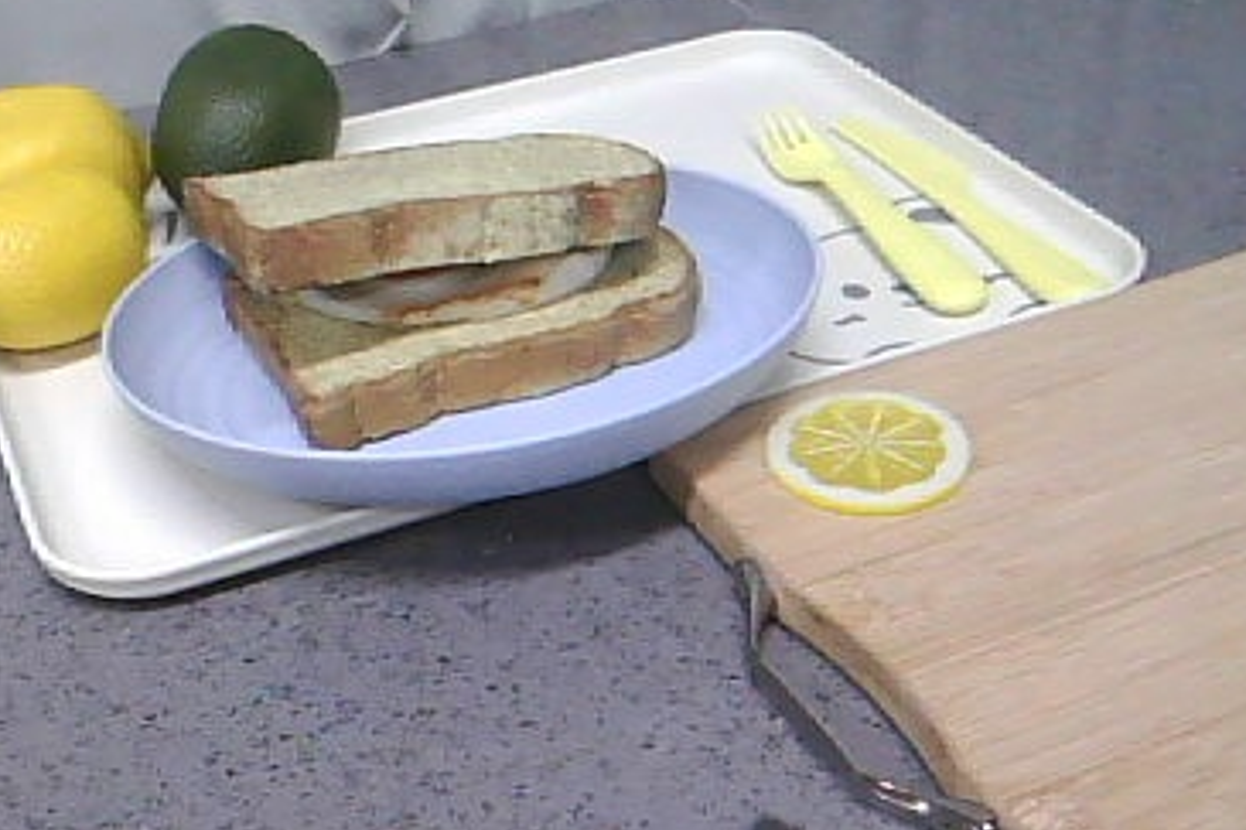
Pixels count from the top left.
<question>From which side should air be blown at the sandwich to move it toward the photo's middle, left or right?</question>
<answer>left</answer>
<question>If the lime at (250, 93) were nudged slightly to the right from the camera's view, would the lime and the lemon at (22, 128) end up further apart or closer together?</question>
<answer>further apart</answer>
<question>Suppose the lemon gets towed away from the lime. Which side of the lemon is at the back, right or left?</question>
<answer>right</answer>
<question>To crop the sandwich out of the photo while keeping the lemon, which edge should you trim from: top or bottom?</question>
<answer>bottom</answer>
